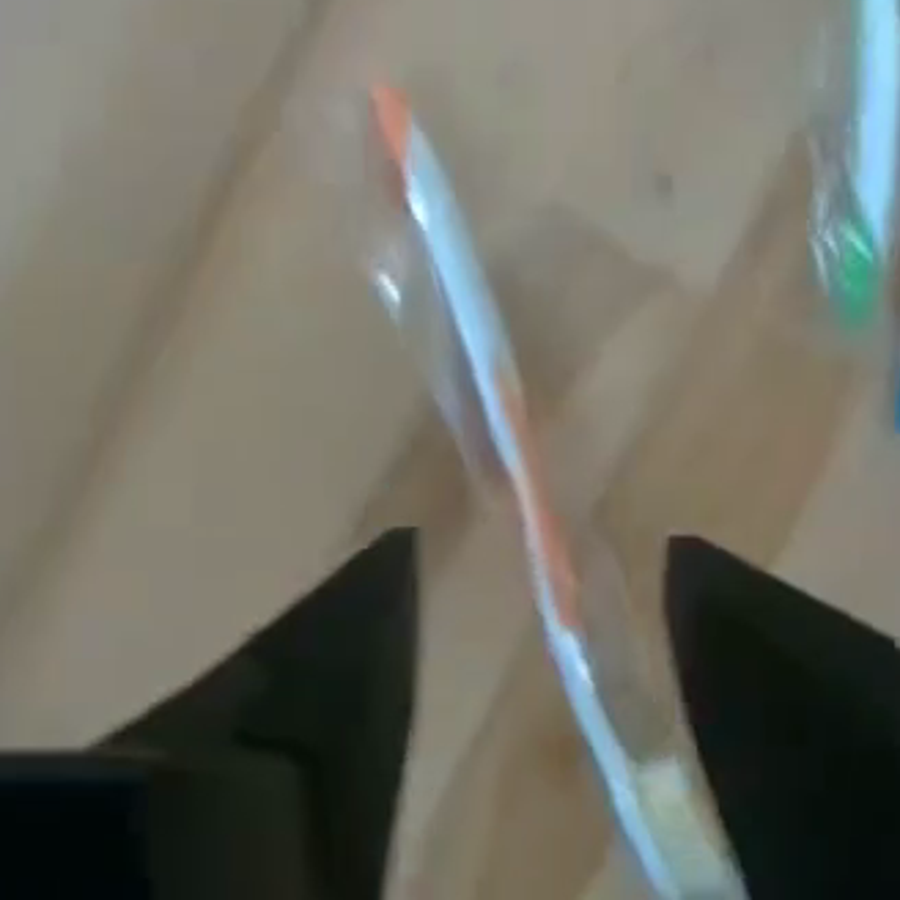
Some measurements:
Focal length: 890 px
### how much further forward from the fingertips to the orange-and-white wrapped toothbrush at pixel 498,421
80 mm

